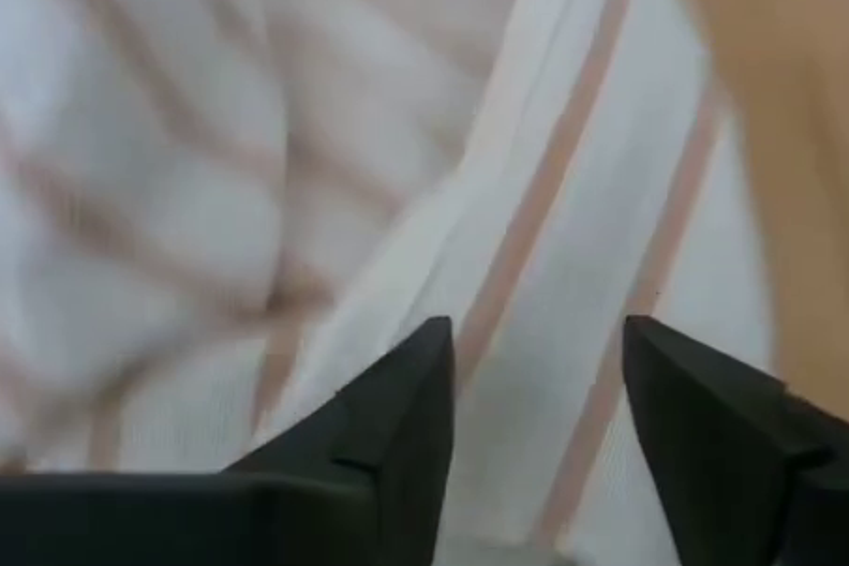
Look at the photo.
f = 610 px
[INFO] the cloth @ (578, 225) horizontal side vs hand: right
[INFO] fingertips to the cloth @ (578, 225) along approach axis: 57 millimeters
